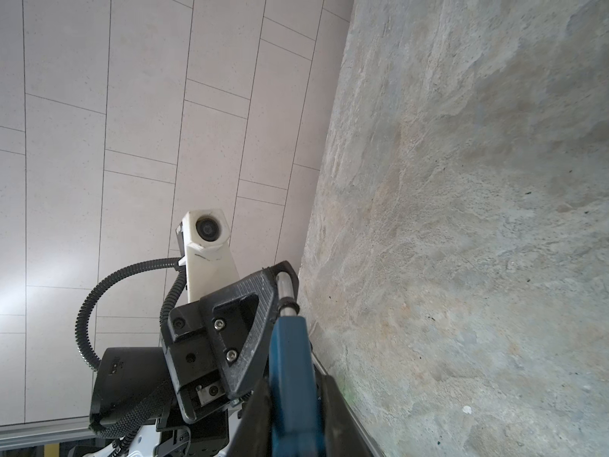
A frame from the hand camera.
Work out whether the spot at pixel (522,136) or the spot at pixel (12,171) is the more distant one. the spot at pixel (12,171)
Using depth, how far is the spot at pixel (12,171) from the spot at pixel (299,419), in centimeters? 65.9 cm
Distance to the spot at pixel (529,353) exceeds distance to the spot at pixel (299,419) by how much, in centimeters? 14.6 cm
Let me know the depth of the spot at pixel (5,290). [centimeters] 45.7 cm
